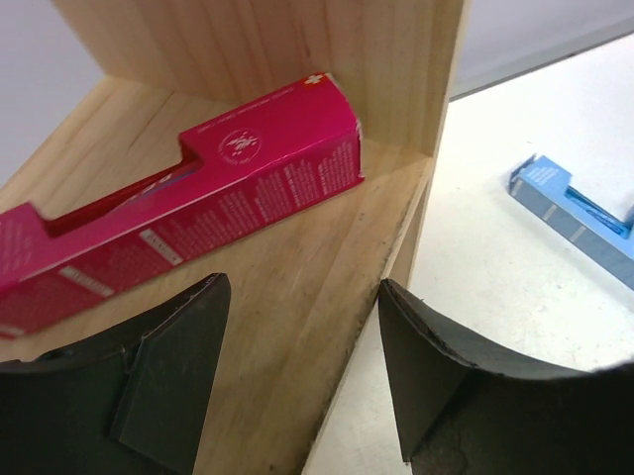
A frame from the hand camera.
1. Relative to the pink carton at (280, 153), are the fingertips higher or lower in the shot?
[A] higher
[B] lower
[B]
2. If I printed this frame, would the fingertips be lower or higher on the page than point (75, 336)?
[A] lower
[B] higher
[B]
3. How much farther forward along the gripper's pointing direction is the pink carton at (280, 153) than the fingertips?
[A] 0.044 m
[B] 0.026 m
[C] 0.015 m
[B]
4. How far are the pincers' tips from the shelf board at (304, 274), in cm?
0.5 cm
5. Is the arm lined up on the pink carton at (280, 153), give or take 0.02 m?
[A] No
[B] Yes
[A]
